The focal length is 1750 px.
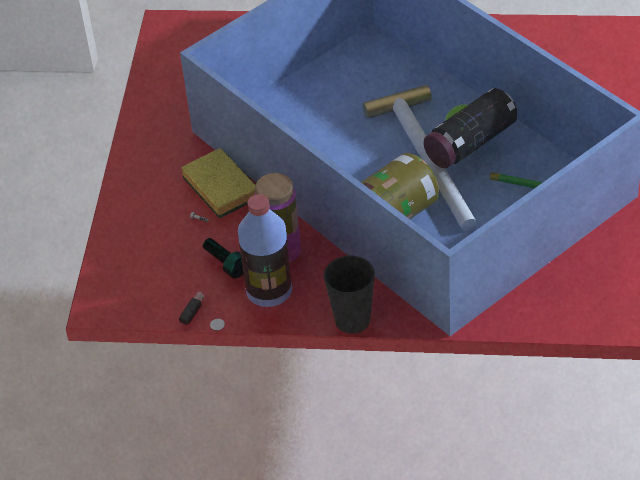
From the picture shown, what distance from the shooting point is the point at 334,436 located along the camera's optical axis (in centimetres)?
333.0

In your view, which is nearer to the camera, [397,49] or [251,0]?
[397,49]

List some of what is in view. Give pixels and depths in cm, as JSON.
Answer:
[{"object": "plug", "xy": [191, 308], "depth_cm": 256.1}, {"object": "hammer", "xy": [417, 140], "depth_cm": 275.4}]

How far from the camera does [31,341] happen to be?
11.608ft

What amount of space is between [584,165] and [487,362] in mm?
986

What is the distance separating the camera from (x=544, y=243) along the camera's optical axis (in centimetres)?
255.4

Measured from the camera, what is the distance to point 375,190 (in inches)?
102.10

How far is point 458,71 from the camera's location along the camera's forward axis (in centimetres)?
286.6

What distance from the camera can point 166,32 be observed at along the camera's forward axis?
3.012m

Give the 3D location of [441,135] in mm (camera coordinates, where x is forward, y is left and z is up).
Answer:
(2645, -184, 158)

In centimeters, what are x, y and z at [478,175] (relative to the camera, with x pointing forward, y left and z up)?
(272.6, -24.7, 10.1)

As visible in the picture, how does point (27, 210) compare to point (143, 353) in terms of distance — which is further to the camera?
point (27, 210)

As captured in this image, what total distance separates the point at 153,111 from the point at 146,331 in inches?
18.60

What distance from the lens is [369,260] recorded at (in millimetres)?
2584

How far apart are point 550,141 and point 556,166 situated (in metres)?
0.056

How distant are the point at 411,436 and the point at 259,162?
83.5cm

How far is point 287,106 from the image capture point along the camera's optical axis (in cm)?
286.1

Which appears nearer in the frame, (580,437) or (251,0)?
(580,437)
